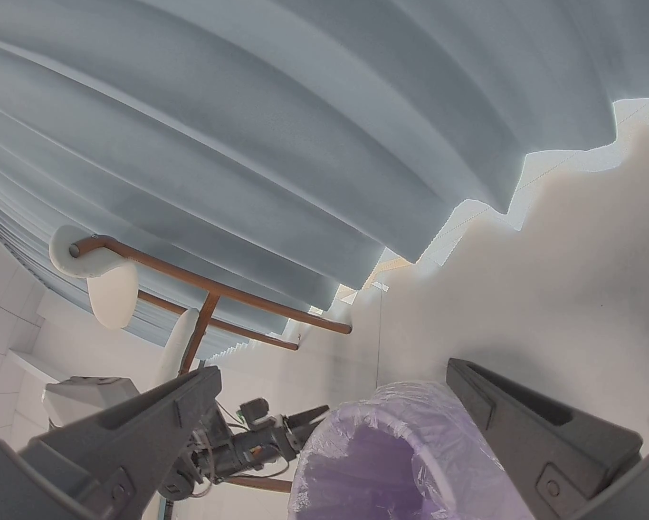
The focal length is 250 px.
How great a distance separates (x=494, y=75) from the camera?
0.248m

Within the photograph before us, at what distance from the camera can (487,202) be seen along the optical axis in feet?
1.236

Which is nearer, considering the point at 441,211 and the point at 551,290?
the point at 551,290

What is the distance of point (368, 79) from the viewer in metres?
0.242

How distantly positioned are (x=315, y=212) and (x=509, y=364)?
0.486 metres

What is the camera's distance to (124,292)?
0.626m

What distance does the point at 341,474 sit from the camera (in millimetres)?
234

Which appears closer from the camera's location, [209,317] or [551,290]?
[551,290]

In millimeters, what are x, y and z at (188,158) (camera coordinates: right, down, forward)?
(-290, -211, 461)

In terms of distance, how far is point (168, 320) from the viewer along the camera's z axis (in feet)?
5.567

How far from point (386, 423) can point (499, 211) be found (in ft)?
1.268

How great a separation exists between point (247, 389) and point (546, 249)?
4.736 ft

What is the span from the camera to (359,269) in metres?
0.653

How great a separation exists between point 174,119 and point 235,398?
5.098 feet

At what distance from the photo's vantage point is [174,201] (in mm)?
485

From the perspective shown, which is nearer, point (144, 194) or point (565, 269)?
point (565, 269)

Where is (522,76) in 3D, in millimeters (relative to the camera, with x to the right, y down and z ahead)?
(266, -246, 220)

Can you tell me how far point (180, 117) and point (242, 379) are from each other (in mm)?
1469

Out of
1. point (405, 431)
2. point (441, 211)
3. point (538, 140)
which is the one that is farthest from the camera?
point (441, 211)

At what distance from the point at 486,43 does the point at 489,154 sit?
6.42 inches

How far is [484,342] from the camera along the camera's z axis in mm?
351

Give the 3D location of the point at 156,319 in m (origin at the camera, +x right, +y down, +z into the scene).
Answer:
(-1.366, 0.486, 1.763)

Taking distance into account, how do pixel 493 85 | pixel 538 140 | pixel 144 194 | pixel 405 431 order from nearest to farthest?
pixel 405 431 → pixel 493 85 → pixel 538 140 → pixel 144 194
